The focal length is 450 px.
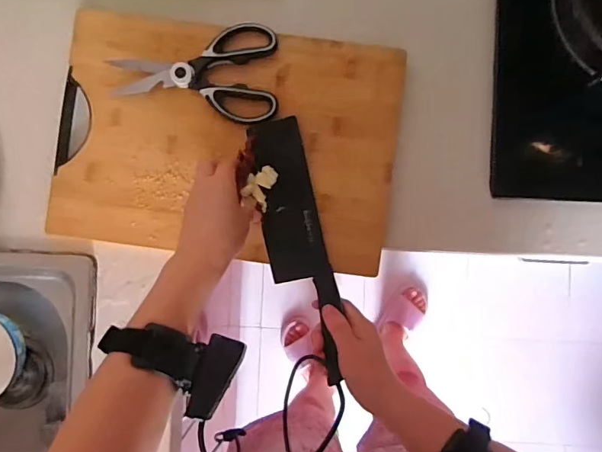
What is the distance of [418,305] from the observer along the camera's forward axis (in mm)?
1250

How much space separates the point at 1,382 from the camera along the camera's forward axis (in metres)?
0.640

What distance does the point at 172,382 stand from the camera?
13.99 inches

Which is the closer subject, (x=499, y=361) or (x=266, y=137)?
(x=266, y=137)

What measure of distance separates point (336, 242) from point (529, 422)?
1491 millimetres

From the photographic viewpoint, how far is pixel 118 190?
1.658 ft

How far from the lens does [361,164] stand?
0.507 metres

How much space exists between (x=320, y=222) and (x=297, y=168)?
6.5 cm

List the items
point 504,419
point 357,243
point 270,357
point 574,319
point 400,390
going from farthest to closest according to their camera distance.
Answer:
point 504,419 → point 574,319 → point 270,357 → point 357,243 → point 400,390

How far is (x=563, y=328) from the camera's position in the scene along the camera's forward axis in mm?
1464

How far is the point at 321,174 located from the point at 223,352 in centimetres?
22.7

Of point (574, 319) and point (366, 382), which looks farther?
point (574, 319)

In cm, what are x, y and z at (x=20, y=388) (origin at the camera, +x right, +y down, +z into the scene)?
(-42.2, 24.5, 66.0)

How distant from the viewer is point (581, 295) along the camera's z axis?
53.86 inches

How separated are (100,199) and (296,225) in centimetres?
22.2

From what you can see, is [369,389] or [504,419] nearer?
[369,389]

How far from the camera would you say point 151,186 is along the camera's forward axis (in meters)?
0.506

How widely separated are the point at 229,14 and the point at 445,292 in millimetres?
1419

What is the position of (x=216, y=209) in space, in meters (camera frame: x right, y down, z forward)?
(-0.077, -0.014, 0.412)

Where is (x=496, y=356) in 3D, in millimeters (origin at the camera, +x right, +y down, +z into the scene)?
(720, 482, 1619)

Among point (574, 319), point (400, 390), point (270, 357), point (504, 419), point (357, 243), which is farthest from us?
point (504, 419)

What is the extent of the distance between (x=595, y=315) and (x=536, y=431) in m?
0.494

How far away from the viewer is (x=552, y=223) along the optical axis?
0.512 m
